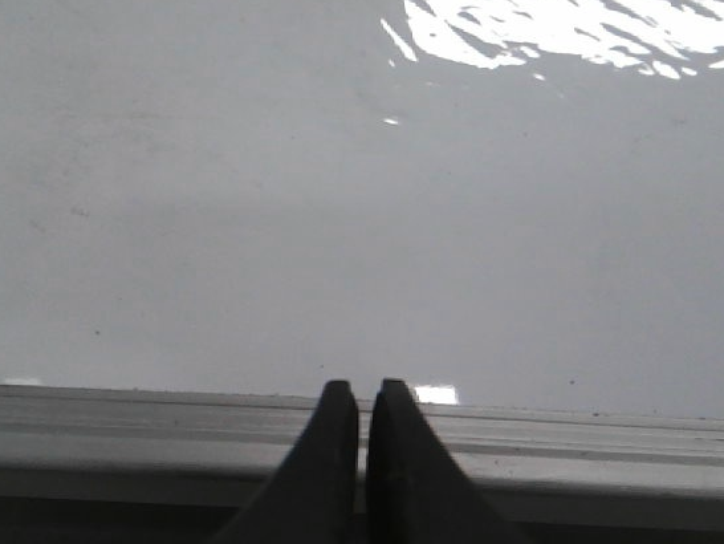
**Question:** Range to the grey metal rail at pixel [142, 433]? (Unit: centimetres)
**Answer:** 16.6

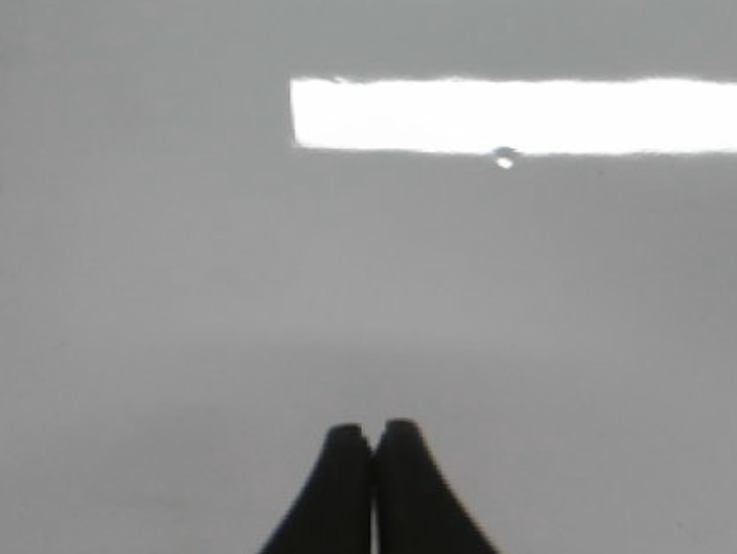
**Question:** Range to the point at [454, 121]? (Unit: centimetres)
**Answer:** 21.6

